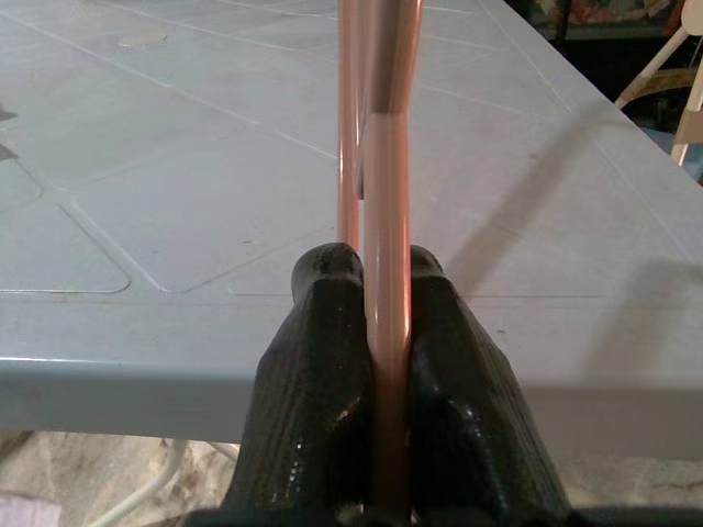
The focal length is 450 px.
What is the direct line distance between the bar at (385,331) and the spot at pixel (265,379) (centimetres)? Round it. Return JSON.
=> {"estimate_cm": 2}
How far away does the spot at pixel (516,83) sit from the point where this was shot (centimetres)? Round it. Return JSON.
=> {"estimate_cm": 30}
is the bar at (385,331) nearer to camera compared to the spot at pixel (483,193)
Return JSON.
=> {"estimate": true}
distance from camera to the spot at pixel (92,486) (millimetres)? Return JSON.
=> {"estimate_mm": 837}
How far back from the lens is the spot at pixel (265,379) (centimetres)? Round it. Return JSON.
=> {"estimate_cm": 6}
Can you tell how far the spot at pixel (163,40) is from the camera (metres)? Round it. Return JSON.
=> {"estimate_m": 0.41}
